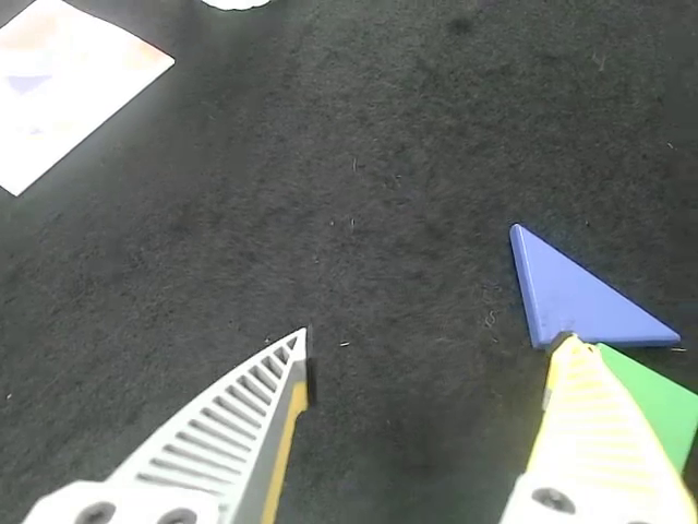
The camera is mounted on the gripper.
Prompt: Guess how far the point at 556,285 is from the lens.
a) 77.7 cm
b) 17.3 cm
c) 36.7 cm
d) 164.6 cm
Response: b

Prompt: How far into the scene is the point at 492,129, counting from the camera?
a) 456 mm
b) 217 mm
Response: b

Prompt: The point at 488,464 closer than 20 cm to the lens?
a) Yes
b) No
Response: a

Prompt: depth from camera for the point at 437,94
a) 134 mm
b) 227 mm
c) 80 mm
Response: b

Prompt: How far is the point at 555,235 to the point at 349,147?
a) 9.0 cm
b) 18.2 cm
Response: a

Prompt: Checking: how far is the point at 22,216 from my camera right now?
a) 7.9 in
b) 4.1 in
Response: a

